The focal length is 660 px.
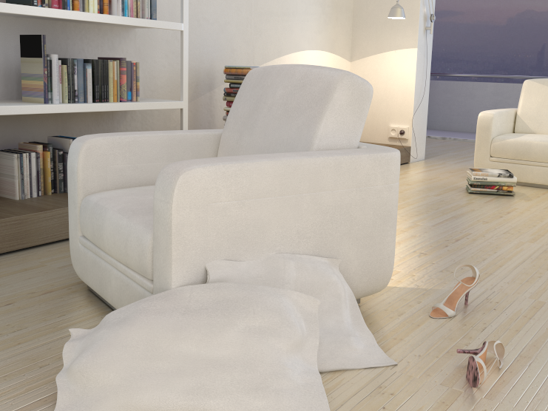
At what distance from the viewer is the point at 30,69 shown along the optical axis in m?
3.35

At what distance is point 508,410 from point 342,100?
110 cm

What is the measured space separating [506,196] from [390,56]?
215 centimetres

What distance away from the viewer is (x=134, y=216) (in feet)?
6.74

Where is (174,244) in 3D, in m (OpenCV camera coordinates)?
(-0.27, 0.10, 1.79)

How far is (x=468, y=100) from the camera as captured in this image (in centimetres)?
956

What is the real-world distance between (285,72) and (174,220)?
0.90 meters

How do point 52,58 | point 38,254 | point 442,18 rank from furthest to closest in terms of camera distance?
point 442,18 → point 52,58 → point 38,254

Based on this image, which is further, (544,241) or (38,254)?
(544,241)

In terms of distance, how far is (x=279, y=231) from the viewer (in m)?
1.98

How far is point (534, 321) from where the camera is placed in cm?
227

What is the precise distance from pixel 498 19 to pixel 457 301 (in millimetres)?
11318

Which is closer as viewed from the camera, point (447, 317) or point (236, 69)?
point (447, 317)

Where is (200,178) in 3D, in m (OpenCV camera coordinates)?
(-0.20, -0.07, 1.80)

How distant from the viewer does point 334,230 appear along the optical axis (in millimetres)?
2102

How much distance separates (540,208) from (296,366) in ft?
10.2

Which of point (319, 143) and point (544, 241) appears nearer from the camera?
point (319, 143)

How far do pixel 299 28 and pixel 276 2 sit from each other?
1.33 ft

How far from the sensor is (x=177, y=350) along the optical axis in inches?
64.8

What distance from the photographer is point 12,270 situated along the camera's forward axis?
2712mm

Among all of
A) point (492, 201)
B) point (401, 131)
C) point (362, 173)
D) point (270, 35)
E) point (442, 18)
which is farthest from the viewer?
point (442, 18)

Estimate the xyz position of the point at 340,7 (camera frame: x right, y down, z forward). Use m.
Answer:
(0.63, -1.89, 6.19)

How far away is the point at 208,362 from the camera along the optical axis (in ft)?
5.38
